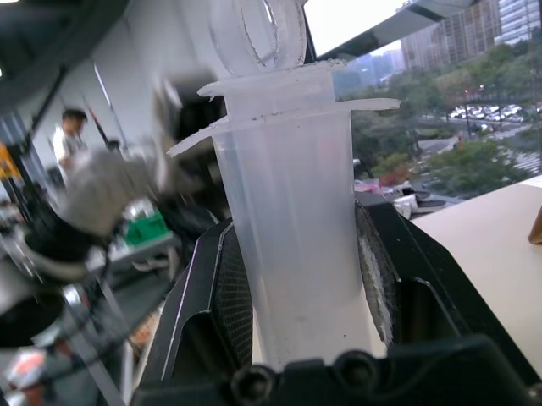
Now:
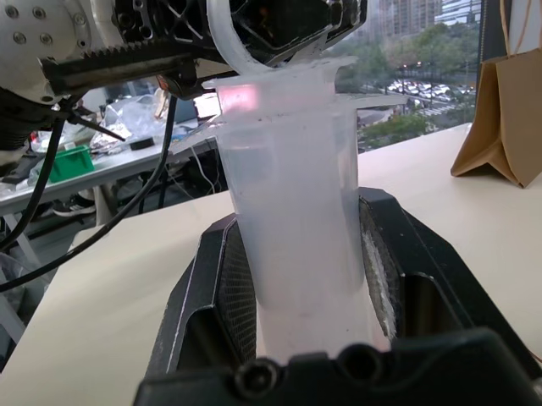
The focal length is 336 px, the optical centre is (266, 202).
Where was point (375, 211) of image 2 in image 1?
on the gripper
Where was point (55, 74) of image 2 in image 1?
moved
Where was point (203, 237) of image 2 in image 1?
on the gripper
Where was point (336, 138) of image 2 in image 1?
moved
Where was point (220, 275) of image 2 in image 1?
on the gripper
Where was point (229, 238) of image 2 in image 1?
on the gripper
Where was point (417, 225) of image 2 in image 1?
on the gripper
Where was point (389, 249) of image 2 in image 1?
on the gripper
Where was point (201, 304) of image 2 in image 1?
on the gripper
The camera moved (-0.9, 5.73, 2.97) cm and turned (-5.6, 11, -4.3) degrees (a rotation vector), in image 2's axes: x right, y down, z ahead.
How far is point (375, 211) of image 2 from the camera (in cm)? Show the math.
In image 1: it moves with the camera, so can't triangulate
Depth ≈ 8.0 cm
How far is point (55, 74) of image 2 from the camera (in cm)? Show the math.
In image 1: it moved, so can't triangulate
Depth ≈ 9.3 cm
